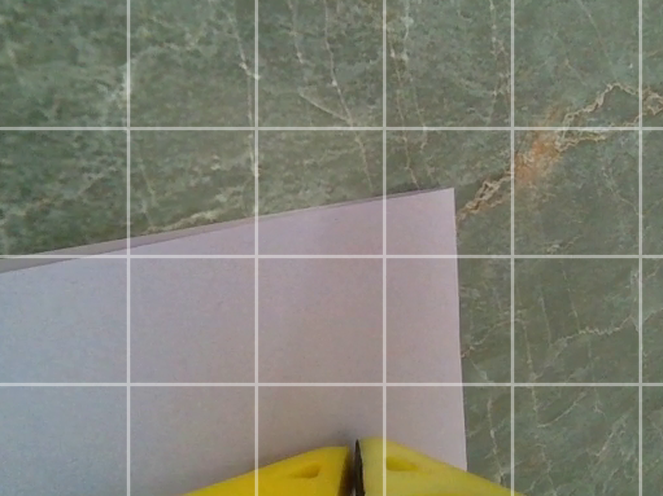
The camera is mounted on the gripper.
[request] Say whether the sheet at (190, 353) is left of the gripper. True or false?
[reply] true
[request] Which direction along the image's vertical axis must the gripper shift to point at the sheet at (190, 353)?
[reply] up
